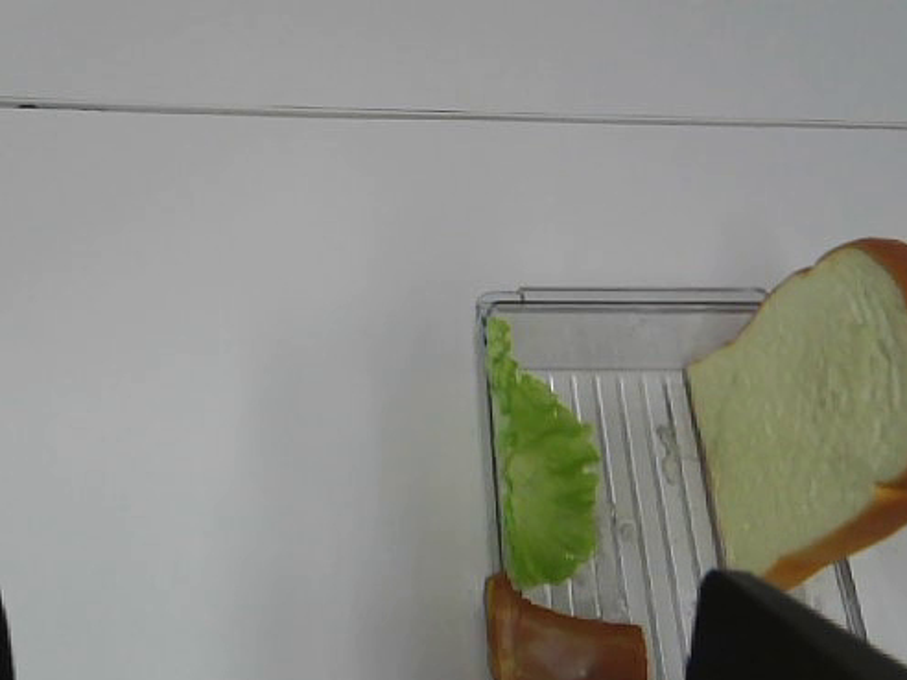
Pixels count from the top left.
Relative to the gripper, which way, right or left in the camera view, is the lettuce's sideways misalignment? right
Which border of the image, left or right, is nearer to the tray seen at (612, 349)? right
